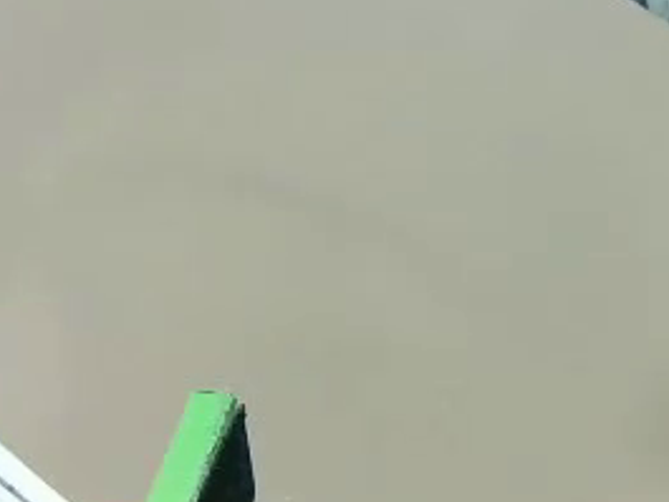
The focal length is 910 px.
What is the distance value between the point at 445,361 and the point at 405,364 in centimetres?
2.9

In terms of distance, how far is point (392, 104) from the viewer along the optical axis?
0.713 metres

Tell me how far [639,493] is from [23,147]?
53.6 centimetres

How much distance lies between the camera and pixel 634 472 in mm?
630

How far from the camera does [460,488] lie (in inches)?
24.73

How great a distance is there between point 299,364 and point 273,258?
3.18 inches

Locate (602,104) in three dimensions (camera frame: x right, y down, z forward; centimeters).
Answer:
(21.7, -11.8, 71.6)

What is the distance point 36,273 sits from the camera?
2.199 feet

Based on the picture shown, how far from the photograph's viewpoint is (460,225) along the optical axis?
685 millimetres

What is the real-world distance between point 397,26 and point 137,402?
361 millimetres

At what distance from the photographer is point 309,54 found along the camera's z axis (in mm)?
725

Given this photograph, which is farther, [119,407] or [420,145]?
[420,145]

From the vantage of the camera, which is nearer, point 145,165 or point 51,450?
point 51,450

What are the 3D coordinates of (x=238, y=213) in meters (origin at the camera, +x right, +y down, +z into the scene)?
(-0.072, -0.027, 0.686)

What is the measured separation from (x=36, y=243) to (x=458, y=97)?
34.9 centimetres

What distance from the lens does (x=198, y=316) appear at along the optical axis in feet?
2.175

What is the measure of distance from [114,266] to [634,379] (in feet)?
1.293

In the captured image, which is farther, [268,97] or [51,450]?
[268,97]

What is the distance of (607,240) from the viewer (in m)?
0.683

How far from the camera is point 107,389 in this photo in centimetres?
64.7

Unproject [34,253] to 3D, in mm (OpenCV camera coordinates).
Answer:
(-230, 6, 675)
